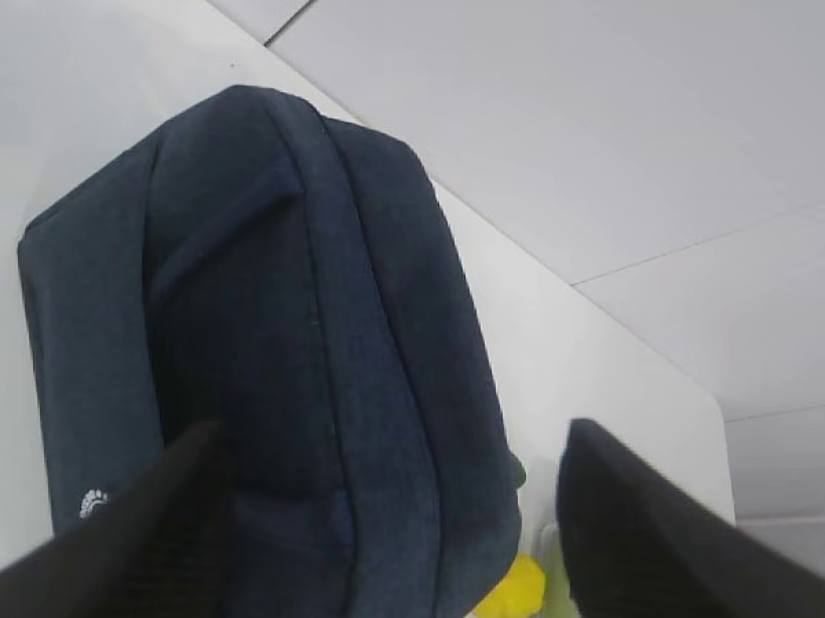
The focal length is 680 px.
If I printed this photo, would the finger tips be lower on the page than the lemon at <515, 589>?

No.

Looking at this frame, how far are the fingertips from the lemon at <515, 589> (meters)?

0.410m.

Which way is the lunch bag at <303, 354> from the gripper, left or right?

Left.

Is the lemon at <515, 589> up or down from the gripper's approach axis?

Down.

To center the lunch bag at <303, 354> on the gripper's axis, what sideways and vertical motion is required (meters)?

Left: 0.029m, down: 0.024m.

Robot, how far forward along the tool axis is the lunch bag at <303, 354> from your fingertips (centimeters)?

9.2cm.

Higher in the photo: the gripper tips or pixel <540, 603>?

The gripper tips.

